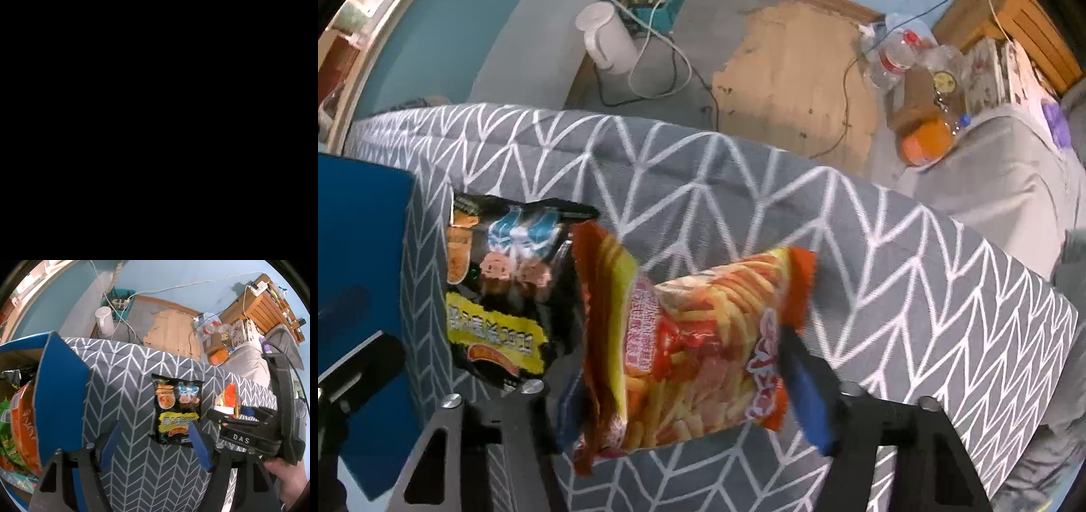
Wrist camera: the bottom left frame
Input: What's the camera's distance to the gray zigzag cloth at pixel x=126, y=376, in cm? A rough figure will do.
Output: ~18 centimetres
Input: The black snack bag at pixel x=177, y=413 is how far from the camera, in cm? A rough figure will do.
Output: ~16 centimetres
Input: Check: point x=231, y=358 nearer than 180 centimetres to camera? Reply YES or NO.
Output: YES
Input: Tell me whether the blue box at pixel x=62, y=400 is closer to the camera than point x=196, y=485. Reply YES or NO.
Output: YES
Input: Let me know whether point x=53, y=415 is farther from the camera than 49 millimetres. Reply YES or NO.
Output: YES
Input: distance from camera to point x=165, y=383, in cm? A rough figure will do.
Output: ~17 centimetres
